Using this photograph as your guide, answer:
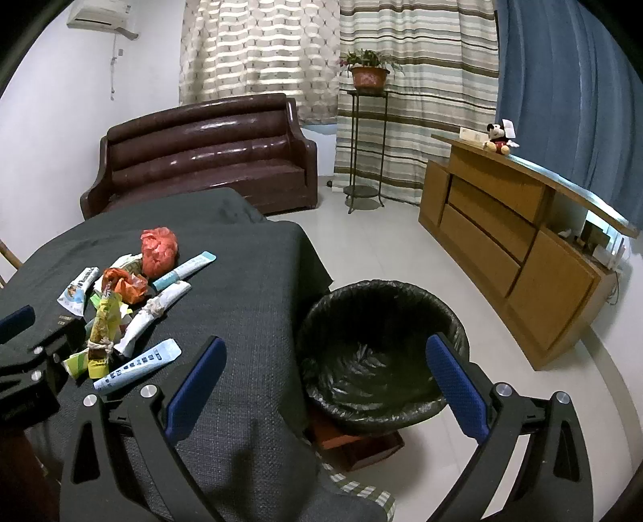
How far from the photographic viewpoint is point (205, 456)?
4.06 inches

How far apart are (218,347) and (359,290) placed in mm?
315

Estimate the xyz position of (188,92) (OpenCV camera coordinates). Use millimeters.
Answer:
(-1274, -1655, 1586)

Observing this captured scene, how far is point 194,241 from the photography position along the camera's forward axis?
1.019ft

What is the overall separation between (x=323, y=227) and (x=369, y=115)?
1.024 m

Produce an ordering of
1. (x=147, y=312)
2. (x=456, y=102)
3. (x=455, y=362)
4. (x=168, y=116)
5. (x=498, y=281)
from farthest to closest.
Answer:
(x=168, y=116) → (x=456, y=102) → (x=498, y=281) → (x=147, y=312) → (x=455, y=362)

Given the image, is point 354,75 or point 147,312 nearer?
point 147,312

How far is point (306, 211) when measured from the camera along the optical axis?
1837 millimetres

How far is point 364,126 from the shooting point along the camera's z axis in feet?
5.742

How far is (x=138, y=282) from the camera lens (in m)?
0.202

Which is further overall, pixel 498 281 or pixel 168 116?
pixel 168 116

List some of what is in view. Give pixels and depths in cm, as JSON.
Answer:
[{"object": "bin", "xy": [382, 345], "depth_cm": 42.3}]

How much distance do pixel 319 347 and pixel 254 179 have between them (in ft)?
4.931

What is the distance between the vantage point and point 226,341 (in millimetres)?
179

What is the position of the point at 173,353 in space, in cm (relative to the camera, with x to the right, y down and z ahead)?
(-12.2, 6.6, 16.3)

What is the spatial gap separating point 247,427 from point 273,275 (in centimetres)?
15.6

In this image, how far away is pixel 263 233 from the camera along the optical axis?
325mm

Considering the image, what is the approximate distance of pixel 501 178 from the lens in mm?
788
